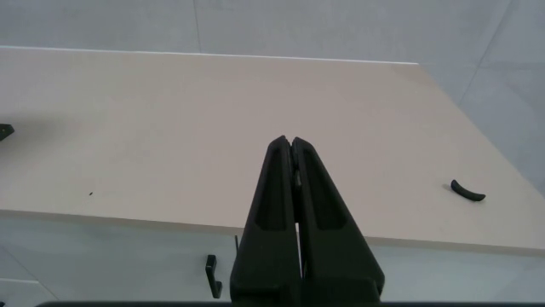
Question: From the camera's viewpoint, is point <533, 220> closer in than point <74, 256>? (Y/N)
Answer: Y

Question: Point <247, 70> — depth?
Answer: 69.1 centimeters

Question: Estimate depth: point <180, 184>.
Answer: 39.8 centimeters

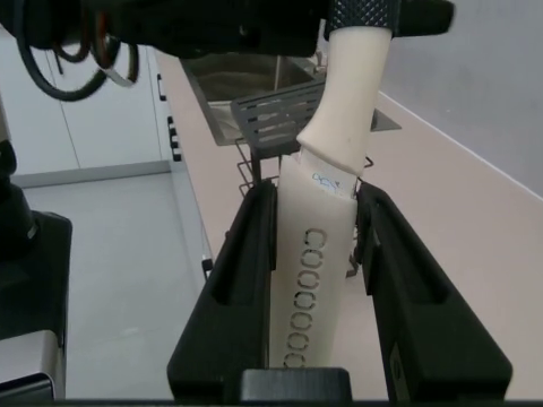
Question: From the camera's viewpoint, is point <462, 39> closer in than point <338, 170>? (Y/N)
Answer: N

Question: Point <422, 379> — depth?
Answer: 6.2 centimeters

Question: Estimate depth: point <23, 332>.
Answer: 38.0 centimeters

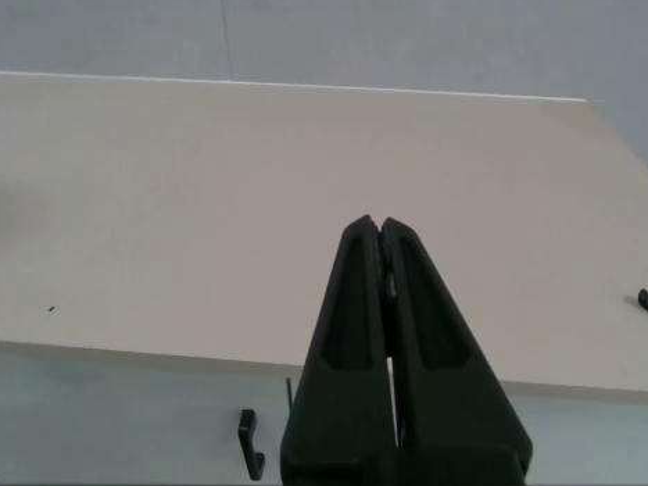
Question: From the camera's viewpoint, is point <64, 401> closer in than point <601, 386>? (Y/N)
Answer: N

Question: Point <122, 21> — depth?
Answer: 79.1 centimeters

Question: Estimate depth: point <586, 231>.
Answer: 47.4 centimeters

